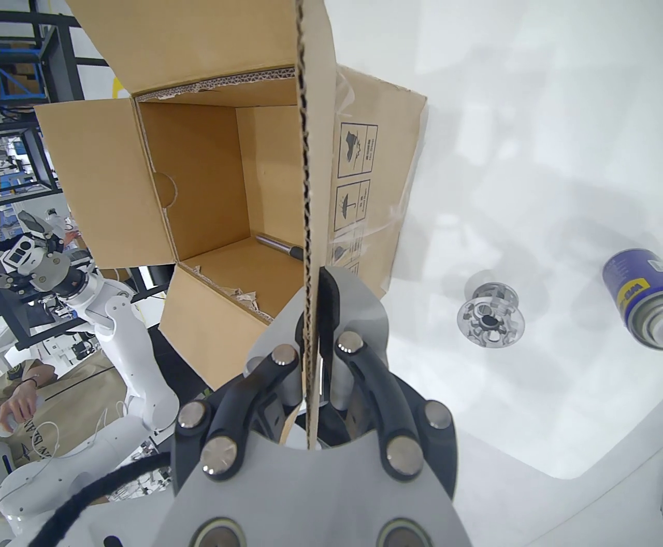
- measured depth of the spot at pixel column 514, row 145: 21.2 cm
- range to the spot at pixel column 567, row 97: 17.6 cm
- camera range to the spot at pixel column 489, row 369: 30.8 cm
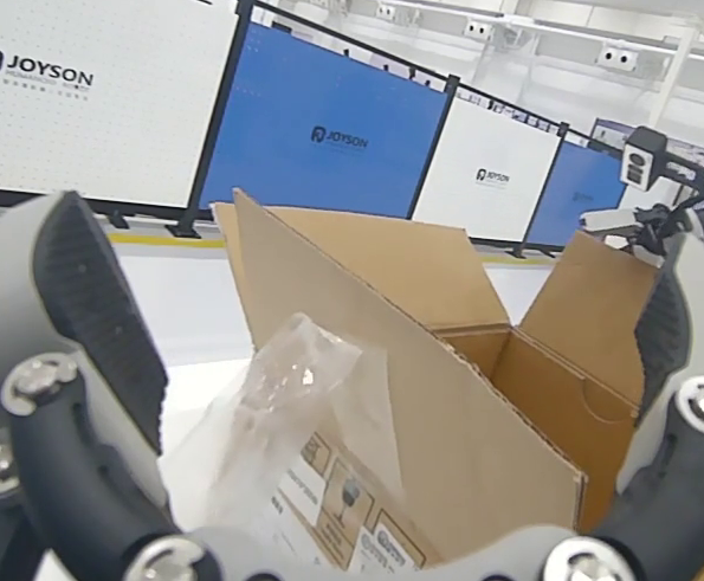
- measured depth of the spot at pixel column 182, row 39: 228.6 cm
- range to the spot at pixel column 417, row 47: 960.0 cm
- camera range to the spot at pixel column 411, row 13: 960.7 cm
